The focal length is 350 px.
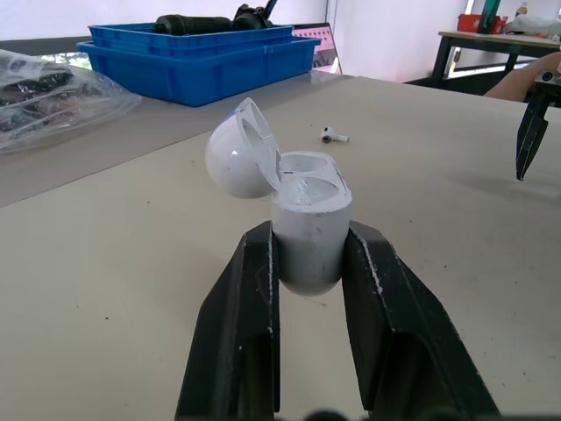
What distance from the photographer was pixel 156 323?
151 millimetres

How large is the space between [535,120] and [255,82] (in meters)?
0.389

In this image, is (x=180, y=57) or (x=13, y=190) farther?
(x=180, y=57)

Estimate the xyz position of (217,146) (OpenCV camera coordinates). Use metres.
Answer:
(-0.014, -0.014, 0.076)

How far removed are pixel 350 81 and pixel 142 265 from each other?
0.558 m

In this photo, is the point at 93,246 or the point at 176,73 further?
the point at 176,73

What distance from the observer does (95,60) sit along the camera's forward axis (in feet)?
1.600

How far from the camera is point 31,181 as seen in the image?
258mm

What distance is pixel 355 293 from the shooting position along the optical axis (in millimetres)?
77

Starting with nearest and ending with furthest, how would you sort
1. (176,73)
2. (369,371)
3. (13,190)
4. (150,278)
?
(369,371) < (150,278) < (13,190) < (176,73)

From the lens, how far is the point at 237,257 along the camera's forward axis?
77 millimetres

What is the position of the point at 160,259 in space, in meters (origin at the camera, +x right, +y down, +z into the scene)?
(-0.066, 0.026, 0.187)

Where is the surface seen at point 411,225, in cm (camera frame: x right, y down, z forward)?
(8.4, 1.0, 22.6)

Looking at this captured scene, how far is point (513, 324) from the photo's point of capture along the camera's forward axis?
158 millimetres

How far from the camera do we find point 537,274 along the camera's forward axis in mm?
189

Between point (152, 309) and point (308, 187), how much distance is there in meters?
0.108

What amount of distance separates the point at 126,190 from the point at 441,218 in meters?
0.224

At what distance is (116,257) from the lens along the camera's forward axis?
186 millimetres

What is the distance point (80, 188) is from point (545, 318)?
0.296 metres

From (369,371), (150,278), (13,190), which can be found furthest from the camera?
(13,190)

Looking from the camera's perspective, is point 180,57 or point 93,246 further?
point 180,57

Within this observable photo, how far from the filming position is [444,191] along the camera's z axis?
26.8cm

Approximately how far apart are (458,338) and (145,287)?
5.79 inches
